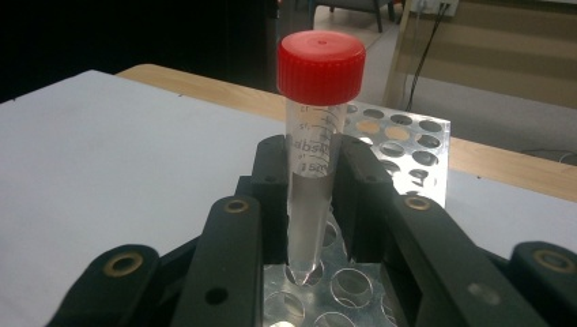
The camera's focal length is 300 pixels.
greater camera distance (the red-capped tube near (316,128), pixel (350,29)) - Pixel (350,29)
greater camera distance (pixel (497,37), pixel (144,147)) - Pixel (497,37)
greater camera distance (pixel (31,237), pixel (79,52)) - Pixel (79,52)
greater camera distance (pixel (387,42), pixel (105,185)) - Pixel (387,42)
